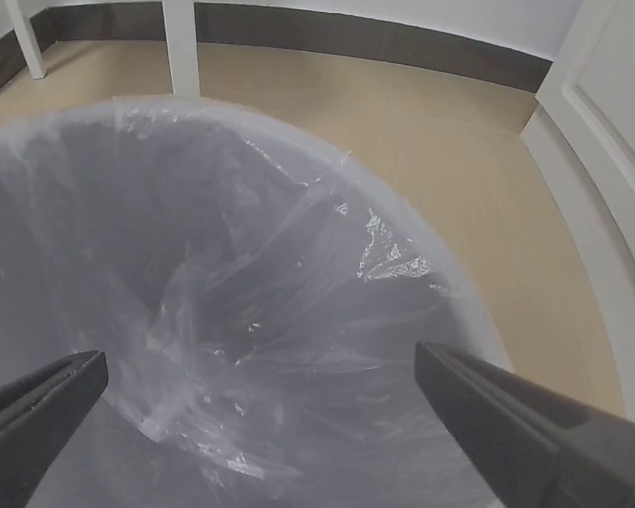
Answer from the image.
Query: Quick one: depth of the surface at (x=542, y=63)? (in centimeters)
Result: 66.3 centimeters.
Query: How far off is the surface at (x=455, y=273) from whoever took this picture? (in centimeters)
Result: 10.6 centimeters.
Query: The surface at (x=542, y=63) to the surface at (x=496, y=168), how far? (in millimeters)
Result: 408 millimeters.
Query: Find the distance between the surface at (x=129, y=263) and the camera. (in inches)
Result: 6.5 inches.
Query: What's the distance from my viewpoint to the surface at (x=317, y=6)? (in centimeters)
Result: 57.3 centimeters.
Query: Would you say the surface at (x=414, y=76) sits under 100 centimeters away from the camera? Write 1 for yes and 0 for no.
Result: 1
